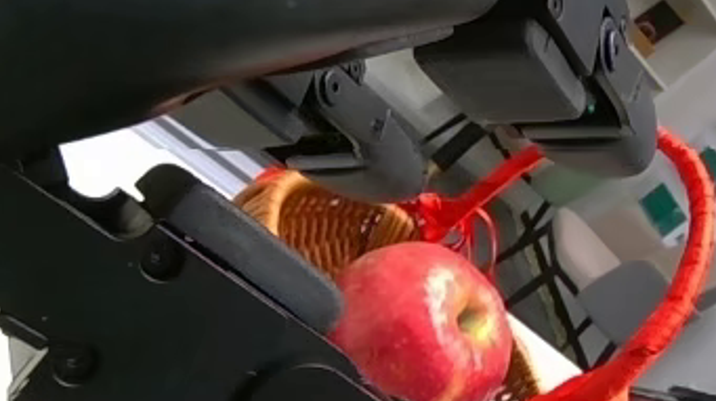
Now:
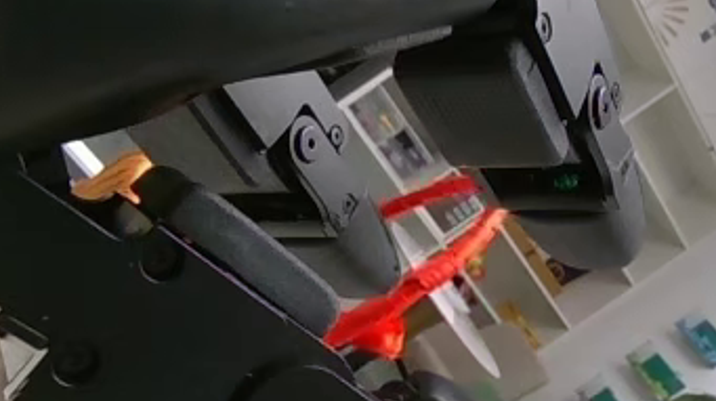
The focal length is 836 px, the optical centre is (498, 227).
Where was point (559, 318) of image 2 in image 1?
[653, 79]
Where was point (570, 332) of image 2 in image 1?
[665, 93]
